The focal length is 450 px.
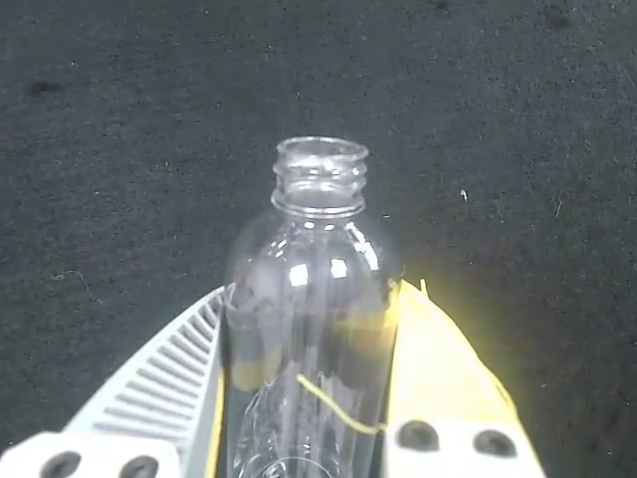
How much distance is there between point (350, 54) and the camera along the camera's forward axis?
0.227 m

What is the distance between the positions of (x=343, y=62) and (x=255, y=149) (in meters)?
0.063

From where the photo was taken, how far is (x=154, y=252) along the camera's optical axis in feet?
0.724

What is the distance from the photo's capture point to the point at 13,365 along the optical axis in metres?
0.214

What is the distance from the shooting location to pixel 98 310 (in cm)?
21.9

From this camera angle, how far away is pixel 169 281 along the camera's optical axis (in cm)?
22.1

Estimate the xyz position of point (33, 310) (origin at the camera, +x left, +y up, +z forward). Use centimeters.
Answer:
(13.7, -3.4, 21.6)

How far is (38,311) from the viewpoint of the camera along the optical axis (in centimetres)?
21.6

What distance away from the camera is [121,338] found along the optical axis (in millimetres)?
219

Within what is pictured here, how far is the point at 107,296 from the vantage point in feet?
0.719

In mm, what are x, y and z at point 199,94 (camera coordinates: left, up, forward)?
(58, 71, 220)

